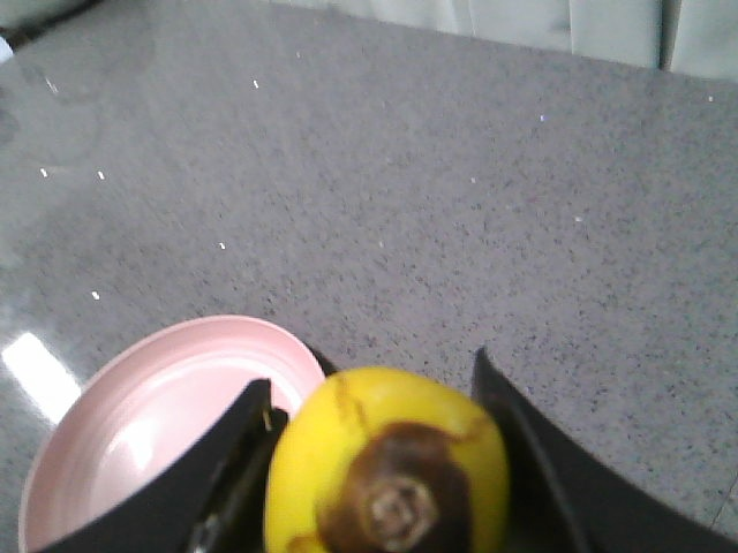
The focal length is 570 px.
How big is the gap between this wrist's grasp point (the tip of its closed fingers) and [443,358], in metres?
0.261

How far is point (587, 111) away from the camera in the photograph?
1.632ft

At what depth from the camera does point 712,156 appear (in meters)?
0.431

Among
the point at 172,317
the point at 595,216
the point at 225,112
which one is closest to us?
the point at 595,216

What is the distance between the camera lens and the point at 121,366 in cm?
40.3

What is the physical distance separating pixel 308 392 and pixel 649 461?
0.644 feet

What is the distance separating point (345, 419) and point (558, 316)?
314 millimetres

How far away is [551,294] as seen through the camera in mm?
385

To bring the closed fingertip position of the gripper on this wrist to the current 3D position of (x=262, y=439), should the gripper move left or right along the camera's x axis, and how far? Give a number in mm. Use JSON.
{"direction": "left", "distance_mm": 20}

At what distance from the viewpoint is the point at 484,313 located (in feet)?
1.270

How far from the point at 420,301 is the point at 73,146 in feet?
1.604

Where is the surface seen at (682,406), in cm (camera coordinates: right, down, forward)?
(17.6, 7.9, 31.9)

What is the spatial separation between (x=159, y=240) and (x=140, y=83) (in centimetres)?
32.0

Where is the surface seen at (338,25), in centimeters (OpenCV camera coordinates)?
(-3.4, -29.7, 71.3)

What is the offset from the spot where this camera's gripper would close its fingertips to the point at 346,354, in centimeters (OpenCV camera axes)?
(-1.6, 3.1, 27.4)

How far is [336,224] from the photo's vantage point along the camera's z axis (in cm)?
47.9

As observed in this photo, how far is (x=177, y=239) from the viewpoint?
0.516 meters

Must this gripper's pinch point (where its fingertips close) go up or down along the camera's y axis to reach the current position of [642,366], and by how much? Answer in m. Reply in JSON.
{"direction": "down", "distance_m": 0.029}

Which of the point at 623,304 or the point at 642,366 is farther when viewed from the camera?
the point at 623,304

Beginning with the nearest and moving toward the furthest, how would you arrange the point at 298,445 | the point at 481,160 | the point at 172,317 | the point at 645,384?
the point at 298,445, the point at 645,384, the point at 172,317, the point at 481,160

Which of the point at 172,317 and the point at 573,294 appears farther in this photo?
the point at 172,317

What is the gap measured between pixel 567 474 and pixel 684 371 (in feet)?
0.988

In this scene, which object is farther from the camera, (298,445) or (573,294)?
(573,294)

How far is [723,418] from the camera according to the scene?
30.9 centimetres

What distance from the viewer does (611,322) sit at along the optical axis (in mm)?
362

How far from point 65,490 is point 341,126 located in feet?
1.271

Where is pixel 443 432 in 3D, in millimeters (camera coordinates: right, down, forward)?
(12, 26, 87)
